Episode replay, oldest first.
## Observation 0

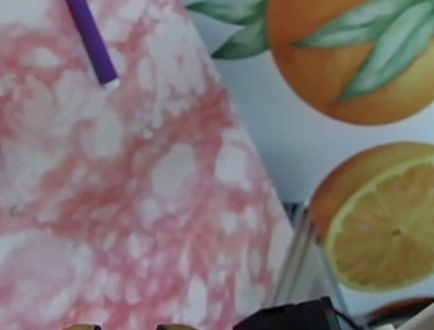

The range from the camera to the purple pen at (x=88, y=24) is 39.9 centimetres.
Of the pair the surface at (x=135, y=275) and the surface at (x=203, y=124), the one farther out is the surface at (x=203, y=124).
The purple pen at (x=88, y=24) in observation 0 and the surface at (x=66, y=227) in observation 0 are 17.4 centimetres apart.
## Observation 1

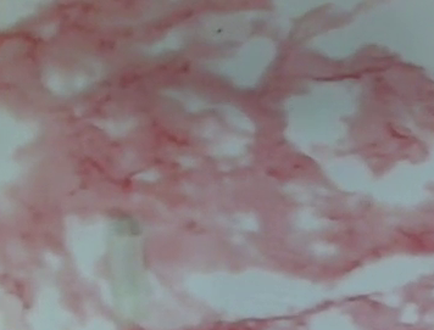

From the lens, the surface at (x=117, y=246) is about 22.0 centimetres away.
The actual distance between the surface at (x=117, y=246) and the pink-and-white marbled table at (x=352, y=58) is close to 12.4 centimetres.
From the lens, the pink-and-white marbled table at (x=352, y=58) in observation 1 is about 18.7 centimetres away.
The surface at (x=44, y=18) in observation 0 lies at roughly 37.0 centimetres from the camera.
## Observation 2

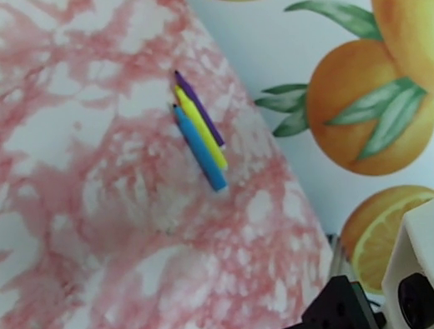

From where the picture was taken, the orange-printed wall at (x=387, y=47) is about 55.4 centimetres away.
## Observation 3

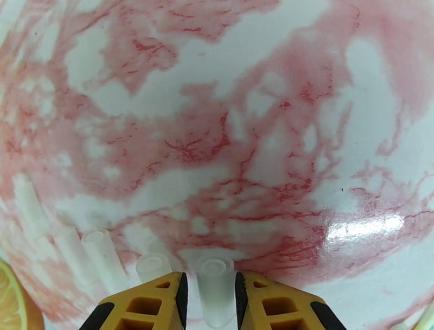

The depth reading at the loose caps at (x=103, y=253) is 10.5 centimetres.
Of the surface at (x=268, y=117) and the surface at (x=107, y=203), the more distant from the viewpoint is the surface at (x=107, y=203).
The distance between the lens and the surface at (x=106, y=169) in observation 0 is 40.0 centimetres.
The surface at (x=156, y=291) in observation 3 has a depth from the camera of 7.1 centimetres.
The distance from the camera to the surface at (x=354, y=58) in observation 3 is 5.4 centimetres.
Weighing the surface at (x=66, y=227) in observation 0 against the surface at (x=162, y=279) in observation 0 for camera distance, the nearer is the surface at (x=66, y=227) in observation 0.
